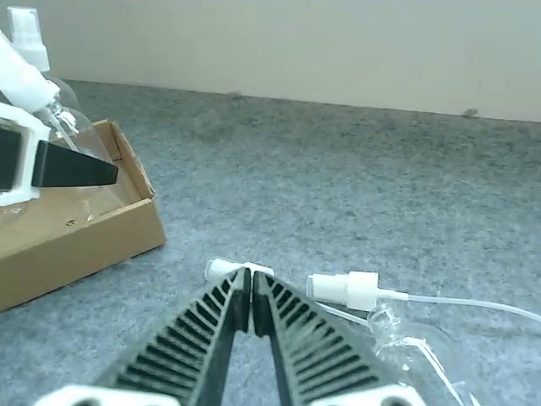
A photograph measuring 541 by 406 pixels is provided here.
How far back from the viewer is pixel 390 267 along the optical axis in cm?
25.3

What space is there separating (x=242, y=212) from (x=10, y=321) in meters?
0.167

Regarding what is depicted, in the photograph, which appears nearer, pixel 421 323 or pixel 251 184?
pixel 421 323

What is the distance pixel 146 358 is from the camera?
0.275 feet

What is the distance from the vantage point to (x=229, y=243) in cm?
28.3

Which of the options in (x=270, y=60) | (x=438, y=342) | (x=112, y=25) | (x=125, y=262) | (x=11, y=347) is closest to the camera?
(x=438, y=342)

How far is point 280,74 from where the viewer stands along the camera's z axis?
45.0 cm

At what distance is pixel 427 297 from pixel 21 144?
0.235 metres

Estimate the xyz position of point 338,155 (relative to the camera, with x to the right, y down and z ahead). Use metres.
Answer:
(0.064, -0.044, 0.361)

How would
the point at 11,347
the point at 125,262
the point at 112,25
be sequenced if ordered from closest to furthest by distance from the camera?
the point at 11,347
the point at 125,262
the point at 112,25

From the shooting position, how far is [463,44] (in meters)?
0.362

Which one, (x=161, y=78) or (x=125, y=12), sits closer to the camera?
(x=125, y=12)

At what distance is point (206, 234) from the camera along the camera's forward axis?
0.961ft

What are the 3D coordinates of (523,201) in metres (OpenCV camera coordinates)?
(0.192, -0.001, 0.291)

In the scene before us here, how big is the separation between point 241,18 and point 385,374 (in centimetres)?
42.4

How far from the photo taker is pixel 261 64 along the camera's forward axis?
17.75 inches

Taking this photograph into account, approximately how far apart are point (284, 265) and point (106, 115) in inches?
12.73

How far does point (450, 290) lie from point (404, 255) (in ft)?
0.120

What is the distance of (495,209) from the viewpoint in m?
0.288

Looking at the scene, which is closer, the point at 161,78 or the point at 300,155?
the point at 300,155

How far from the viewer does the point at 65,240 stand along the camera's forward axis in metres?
0.242

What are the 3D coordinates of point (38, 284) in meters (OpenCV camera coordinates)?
(-0.146, 0.051, 0.249)

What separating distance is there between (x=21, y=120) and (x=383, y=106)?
347 millimetres
